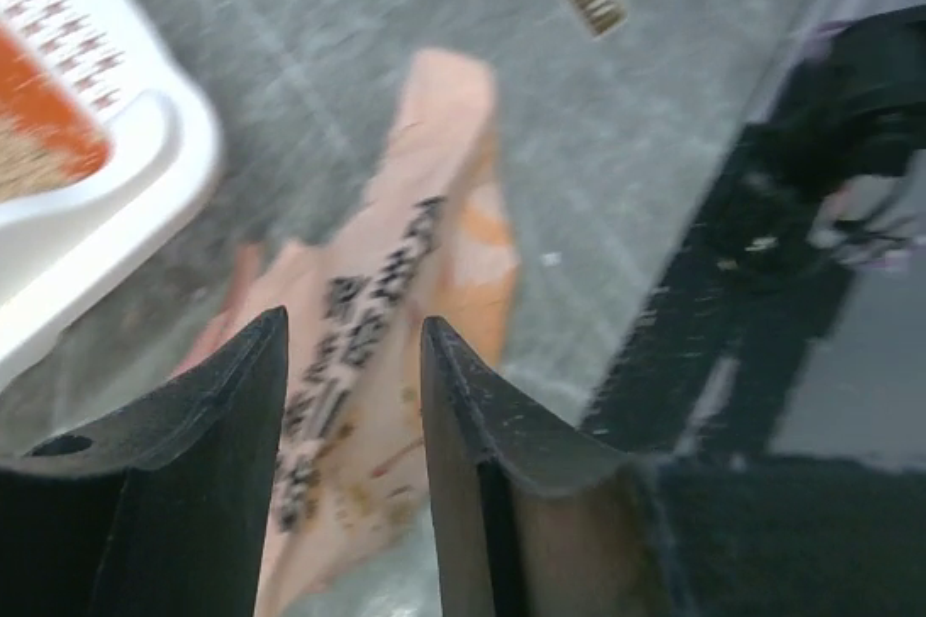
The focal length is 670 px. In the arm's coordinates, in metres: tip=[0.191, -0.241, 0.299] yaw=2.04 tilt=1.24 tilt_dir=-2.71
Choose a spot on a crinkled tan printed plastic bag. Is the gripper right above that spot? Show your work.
Crinkled tan printed plastic bag: pixel (426, 248)
Spot straight below the gripper: (336, 398)
Error right in the picture ≈ 0.038 m
Error up in the picture ≈ 0.068 m
Picture right, in the arm's axes = (cos(yaw), sin(yaw)) = (cos(2.04), sin(2.04)) = (-0.452, 0.892)
Picture up, in the arm's axes = (-sin(yaw), cos(yaw)) = (-0.892, -0.452)
Move = error right × picture right + error up × picture up = 0.038 × (-0.452, 0.892) + 0.068 × (-0.892, -0.452) = (-0.078, 0.003) m
Goal = tip + move = (0.191, -0.241) + (-0.078, 0.003) = (0.113, -0.238) m
Distance to move = √((-0.078)² + 0.003²) = 0.078 m
Lined up (within 0.02 m)? 0.078 ≥ 0.02, so no
